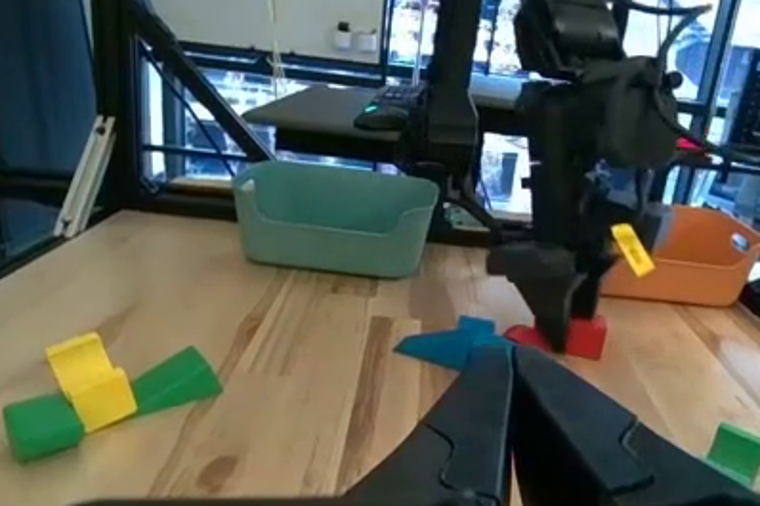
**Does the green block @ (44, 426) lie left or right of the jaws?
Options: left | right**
left

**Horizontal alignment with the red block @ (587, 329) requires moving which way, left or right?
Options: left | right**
right

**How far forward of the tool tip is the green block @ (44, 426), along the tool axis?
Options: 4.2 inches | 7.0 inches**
7.0 inches

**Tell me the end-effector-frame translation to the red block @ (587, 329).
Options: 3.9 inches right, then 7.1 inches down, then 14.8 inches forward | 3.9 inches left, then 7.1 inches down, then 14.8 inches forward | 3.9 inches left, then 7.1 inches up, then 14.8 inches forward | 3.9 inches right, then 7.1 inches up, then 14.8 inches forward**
3.9 inches right, then 7.1 inches down, then 14.8 inches forward

